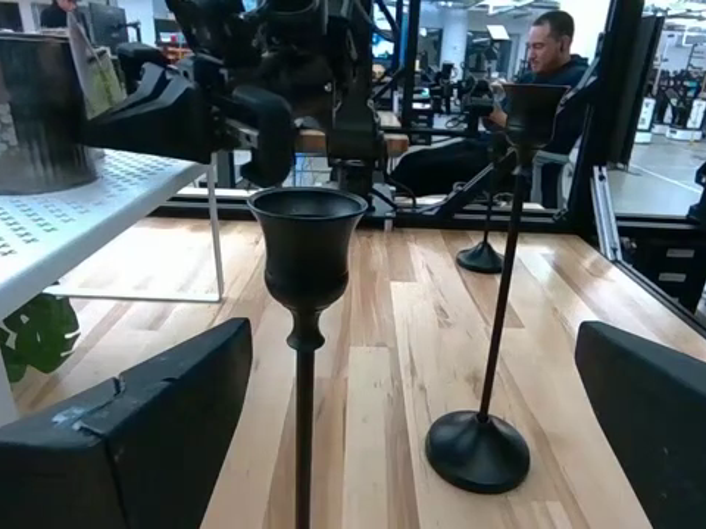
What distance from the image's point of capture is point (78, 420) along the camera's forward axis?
0.062 m

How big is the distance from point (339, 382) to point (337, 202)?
273mm

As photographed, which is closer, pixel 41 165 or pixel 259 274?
pixel 41 165

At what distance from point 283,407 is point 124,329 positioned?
193 mm

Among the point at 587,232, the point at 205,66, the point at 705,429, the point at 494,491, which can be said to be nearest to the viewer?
the point at 705,429

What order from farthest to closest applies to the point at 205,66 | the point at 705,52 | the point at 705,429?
the point at 705,52, the point at 205,66, the point at 705,429

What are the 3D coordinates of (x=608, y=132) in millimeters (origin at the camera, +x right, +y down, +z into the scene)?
(380, -196, 688)

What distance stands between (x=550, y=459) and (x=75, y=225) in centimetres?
32.2

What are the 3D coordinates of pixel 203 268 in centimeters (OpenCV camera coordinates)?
(-18.1, 0.5, 58.8)

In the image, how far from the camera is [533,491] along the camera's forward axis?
286 millimetres

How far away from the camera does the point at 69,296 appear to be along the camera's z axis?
1.675 feet

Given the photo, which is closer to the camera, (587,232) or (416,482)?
(416,482)

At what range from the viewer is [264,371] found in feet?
1.301

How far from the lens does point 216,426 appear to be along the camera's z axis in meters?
0.088

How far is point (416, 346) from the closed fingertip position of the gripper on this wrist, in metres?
0.334

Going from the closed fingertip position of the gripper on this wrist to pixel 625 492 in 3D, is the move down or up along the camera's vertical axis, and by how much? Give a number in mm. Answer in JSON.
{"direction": "down", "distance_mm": 123}

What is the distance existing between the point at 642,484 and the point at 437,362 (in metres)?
0.335

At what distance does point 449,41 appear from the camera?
3.115 m

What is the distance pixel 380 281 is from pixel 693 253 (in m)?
0.514

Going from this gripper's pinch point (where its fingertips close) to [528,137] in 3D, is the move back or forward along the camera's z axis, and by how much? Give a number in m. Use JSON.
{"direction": "forward", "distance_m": 0.122}

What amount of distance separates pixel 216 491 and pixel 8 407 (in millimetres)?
135

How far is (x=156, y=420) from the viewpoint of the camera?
0.225 ft

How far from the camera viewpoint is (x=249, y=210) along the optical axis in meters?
0.756

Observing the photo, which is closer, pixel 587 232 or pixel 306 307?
pixel 306 307

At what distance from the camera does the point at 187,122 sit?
1.096 ft

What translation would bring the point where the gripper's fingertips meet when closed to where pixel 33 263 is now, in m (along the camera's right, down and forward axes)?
(-0.153, -0.020, 0.101)

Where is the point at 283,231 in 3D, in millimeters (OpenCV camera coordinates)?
(-18, -8, 123)
